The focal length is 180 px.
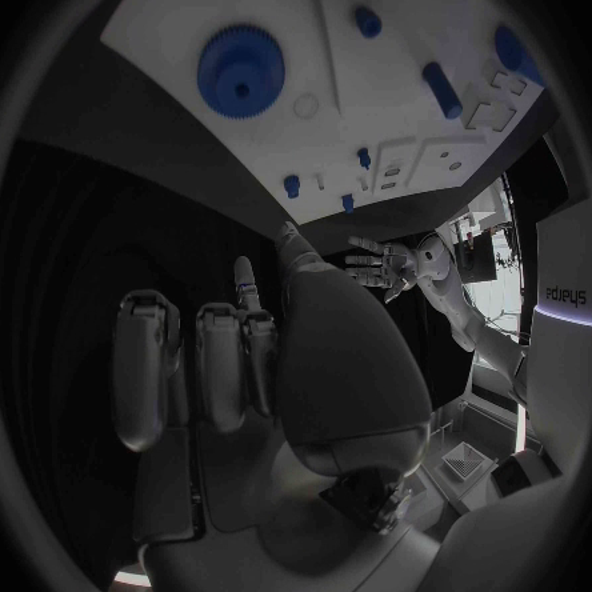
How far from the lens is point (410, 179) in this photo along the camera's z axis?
9.48 inches

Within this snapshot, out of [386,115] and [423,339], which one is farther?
[423,339]

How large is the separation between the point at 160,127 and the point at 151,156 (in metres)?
0.037

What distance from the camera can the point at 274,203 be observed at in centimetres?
29.3

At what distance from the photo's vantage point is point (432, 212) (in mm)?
418

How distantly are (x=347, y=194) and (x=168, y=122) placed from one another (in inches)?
10.95

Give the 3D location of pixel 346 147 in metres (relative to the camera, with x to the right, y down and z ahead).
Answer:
(0.061, -0.141, 0.180)

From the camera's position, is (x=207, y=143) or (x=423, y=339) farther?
(x=423, y=339)

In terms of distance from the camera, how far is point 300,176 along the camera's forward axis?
224 mm

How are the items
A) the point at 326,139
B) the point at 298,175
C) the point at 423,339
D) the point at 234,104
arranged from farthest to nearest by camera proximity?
the point at 423,339, the point at 298,175, the point at 326,139, the point at 234,104

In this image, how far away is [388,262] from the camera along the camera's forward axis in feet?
1.289

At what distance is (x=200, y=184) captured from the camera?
196 mm

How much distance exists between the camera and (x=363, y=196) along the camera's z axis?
0.306 metres

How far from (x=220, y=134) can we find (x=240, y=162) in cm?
4.7

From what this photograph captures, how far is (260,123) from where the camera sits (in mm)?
134

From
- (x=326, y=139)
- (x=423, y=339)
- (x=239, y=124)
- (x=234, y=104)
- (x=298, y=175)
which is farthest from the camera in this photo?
(x=423, y=339)

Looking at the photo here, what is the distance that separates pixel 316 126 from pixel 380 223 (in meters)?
0.396

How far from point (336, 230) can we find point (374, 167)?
0.261 metres

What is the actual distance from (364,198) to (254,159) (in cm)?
22.6

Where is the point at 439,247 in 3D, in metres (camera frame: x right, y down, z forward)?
(0.334, -0.088, 0.333)

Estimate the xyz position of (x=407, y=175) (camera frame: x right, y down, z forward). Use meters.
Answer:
(0.186, -0.158, 0.237)

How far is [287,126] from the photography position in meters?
0.143

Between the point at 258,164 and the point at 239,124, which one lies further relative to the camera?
the point at 258,164
